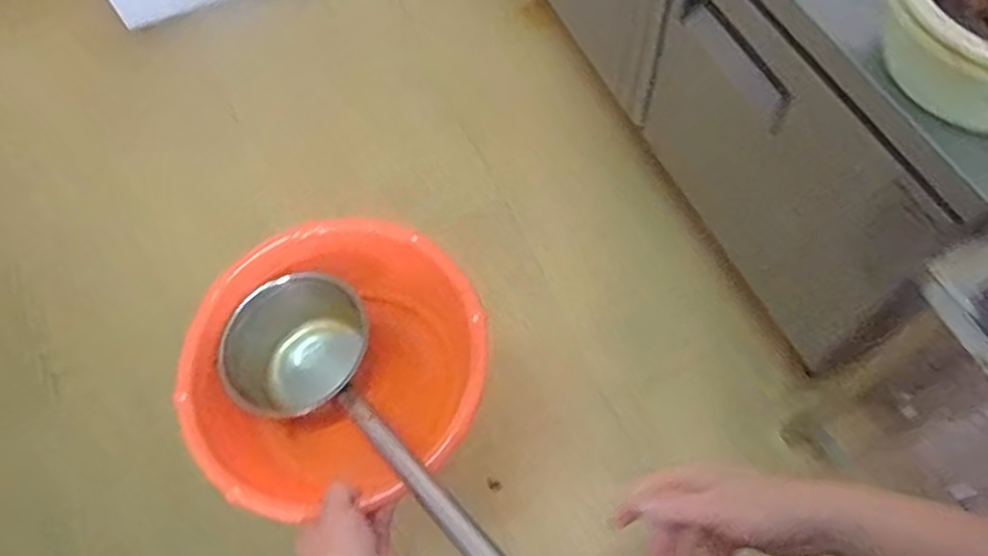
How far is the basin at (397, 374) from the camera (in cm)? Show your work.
Opposite edges: (177, 370), (487, 370)
True size ≈ 31.6 cm
Size in the image = 487 − 177 = 310 px
Focal length ≈ 700 px
Depth = focal length × true size ÷ size in the image = 700 × 31.6 ÷ 310 = 71.4 cm
